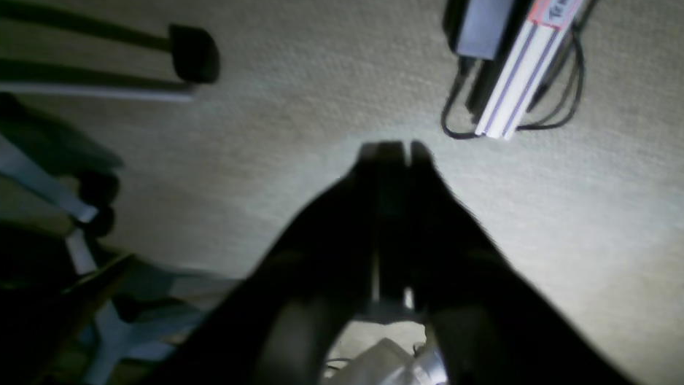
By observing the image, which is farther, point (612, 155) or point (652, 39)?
point (612, 155)

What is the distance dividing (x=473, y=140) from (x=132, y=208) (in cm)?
77.6

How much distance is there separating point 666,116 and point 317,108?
2.055 ft

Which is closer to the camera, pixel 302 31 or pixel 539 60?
pixel 539 60

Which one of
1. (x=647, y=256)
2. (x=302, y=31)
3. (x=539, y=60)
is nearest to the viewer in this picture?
(x=539, y=60)

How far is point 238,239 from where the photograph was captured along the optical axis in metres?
0.998

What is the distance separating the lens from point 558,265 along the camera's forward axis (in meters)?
0.910

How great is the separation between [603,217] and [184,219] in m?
0.952

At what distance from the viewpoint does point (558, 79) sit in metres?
0.640

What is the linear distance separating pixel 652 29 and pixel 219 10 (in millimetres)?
680

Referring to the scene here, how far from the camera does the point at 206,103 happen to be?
30.67 inches

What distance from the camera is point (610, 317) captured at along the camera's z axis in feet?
3.279

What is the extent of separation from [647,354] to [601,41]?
1028 mm

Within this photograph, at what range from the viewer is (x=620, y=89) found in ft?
2.055

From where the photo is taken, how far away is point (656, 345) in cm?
104.2

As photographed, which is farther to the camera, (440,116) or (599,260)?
(599,260)

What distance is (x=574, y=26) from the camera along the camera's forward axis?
0.582 metres

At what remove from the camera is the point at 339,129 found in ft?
2.513

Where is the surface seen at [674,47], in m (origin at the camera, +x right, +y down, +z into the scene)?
(0.526, -0.232, 0.570)

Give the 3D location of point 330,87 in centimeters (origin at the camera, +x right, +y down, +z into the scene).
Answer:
(-1.7, -18.5, 71.6)

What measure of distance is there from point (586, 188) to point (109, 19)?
0.923 meters

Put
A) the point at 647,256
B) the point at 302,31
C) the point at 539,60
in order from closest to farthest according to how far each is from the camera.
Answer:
the point at 539,60, the point at 302,31, the point at 647,256

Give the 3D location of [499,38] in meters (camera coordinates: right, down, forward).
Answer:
(0.228, -0.223, 0.556)
